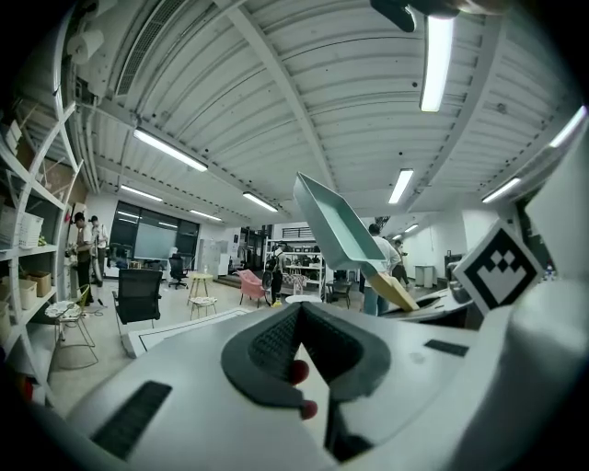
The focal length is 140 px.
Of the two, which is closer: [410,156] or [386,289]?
[386,289]

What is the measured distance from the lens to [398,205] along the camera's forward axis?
3.538 meters

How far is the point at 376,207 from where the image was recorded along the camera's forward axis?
3.829 metres

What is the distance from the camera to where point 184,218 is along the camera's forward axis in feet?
14.914

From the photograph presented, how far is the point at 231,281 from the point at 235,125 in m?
5.217

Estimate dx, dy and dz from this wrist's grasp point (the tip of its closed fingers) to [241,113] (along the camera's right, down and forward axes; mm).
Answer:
(-695, -1582, 1239)

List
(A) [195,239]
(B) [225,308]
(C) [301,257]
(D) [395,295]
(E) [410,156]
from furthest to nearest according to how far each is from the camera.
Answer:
(A) [195,239]
(C) [301,257]
(B) [225,308]
(E) [410,156]
(D) [395,295]

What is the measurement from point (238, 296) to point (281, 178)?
11.345ft

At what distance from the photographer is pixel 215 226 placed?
5.275 metres

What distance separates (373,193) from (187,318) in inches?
190.18

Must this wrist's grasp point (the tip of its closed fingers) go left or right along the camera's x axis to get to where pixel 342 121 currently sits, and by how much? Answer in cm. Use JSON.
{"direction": "right", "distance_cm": 58.2}

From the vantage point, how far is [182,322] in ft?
5.945

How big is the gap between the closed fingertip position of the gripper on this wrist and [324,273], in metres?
4.250

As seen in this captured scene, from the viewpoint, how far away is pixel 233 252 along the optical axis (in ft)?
18.259

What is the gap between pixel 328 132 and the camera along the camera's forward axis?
163.9 centimetres

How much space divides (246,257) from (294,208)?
278.0 centimetres

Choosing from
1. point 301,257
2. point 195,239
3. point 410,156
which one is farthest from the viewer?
point 195,239

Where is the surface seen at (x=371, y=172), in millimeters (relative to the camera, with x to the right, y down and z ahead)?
(1436, -1200, 2346)

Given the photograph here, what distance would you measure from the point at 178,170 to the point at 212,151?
1.229 metres

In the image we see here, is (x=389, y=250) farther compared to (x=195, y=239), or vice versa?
(x=195, y=239)

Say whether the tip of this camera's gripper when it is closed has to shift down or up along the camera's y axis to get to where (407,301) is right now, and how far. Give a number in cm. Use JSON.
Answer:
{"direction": "down", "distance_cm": 3.7}

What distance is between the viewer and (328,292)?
393.0 cm

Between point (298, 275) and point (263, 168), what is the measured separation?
2723 mm

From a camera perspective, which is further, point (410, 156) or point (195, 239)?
point (195, 239)

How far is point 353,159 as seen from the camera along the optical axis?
209.8 cm

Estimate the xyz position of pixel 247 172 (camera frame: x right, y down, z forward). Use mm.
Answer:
(-1008, -1284, 2621)

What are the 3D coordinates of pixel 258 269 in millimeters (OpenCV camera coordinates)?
(-1561, 1438, 5484)
